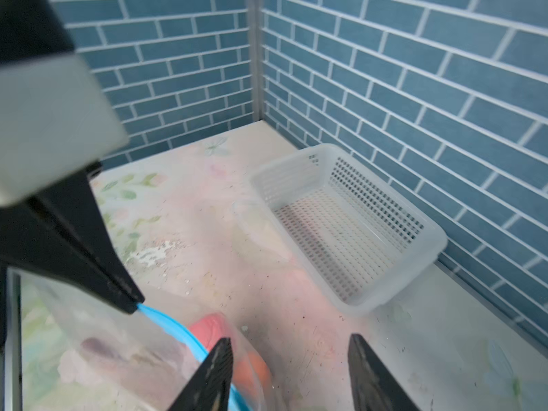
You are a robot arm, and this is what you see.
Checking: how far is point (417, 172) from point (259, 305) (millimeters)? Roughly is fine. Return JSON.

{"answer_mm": 418}

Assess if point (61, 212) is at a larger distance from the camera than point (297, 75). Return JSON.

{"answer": false}

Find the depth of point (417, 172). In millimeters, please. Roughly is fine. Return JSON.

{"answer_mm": 487}

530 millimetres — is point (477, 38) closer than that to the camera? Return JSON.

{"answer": true}

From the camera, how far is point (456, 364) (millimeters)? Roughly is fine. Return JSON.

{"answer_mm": 366}

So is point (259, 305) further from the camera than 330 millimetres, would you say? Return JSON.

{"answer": true}

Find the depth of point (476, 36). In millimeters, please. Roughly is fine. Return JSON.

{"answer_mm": 334}

